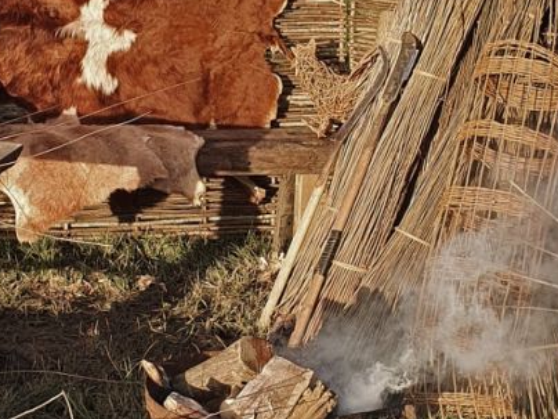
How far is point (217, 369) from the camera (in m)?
3.482
